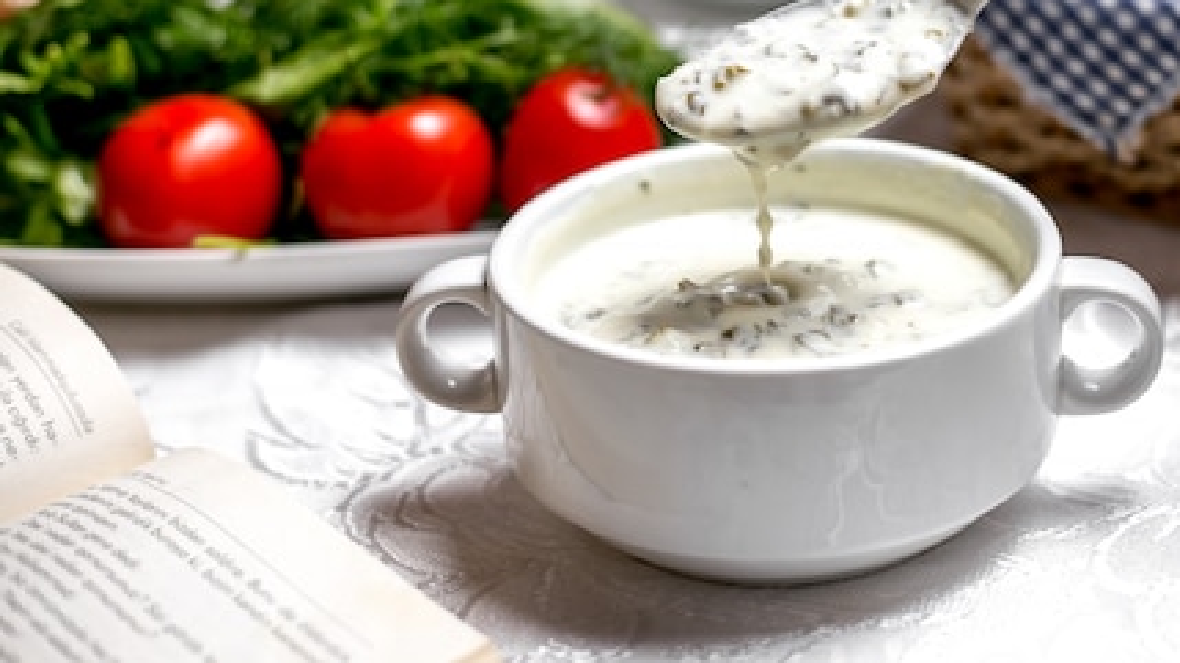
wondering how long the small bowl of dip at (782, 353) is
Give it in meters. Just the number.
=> 0.176
